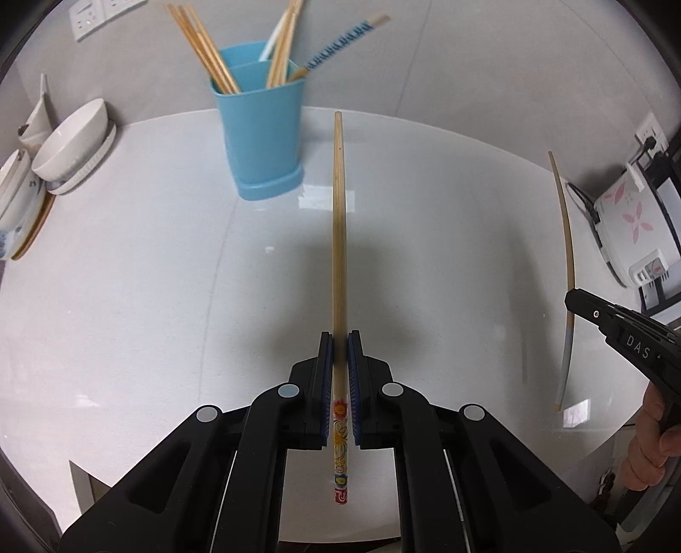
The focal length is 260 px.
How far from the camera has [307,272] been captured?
0.244 metres

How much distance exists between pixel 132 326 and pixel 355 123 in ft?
1.277

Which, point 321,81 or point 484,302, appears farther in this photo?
point 321,81

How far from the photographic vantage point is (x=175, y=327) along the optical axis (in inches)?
8.20

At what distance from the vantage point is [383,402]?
0.238ft

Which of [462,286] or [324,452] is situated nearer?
[324,452]

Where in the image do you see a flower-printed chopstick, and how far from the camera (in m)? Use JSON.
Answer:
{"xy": [339, 238], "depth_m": 0.128}

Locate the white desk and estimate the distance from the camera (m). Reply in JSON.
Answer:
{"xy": [127, 306], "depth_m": 0.206}

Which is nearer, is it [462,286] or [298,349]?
[298,349]

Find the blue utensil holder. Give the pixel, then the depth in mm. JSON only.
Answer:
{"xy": [264, 136], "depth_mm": 195}

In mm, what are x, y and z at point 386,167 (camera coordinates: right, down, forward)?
(62, -142, 310)

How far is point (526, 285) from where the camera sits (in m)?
0.272

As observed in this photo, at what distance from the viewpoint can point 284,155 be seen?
0.761 feet

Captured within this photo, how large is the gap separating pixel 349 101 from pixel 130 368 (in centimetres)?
44.8

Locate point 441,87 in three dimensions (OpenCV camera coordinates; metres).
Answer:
(0.153, -0.284, 0.292)

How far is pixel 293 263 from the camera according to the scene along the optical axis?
24.6 cm

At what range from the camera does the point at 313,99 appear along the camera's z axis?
332 millimetres

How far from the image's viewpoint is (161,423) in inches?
6.77

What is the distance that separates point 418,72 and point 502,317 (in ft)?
1.136

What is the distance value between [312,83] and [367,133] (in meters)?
0.116
